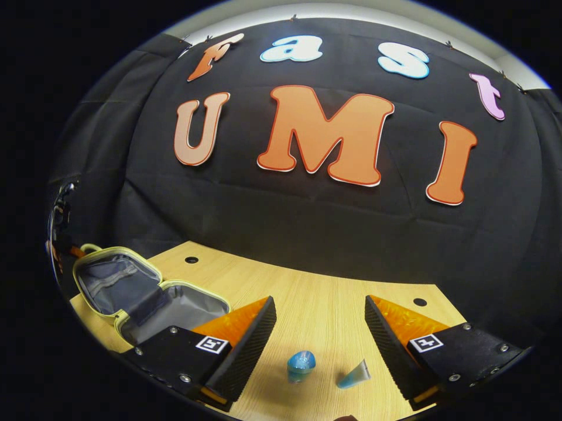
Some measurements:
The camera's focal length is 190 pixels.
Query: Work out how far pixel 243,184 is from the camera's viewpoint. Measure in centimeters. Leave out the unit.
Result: 60.6
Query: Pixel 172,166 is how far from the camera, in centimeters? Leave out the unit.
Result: 68.5
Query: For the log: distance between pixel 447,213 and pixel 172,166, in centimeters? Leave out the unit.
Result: 103.7
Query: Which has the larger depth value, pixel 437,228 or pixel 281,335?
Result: pixel 437,228
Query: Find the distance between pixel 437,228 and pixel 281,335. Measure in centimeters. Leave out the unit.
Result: 57.4
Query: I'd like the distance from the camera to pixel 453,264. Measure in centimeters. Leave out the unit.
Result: 44.5
